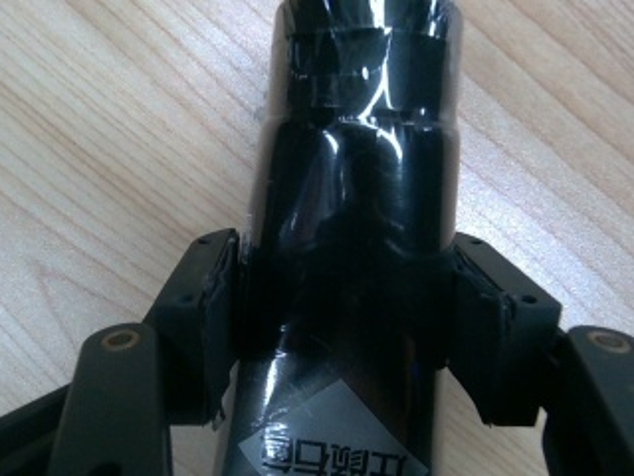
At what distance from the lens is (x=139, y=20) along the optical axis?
10.9 cm

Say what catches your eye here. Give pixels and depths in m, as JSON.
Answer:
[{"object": "glossy black bottle", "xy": [351, 199], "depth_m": 0.073}]

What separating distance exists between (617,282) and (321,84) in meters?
0.09

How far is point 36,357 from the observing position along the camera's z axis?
0.11m

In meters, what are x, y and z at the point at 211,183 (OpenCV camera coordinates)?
(-0.027, -0.014, 0.110)

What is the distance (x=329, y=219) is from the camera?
0.242 ft

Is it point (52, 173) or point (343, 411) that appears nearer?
point (343, 411)

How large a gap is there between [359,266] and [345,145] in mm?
21

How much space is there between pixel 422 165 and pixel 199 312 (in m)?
0.04

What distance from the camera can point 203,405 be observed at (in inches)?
2.82

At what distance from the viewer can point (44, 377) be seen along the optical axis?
108 millimetres

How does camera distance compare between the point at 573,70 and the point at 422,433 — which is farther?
the point at 573,70

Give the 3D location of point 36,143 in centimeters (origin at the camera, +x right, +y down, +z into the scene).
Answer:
(-7.3, -2.4, 10.8)

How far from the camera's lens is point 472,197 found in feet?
0.37

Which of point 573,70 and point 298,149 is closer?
point 298,149

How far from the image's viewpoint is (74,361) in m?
0.11

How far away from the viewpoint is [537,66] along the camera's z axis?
0.368ft

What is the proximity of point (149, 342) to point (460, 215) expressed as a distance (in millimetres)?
81
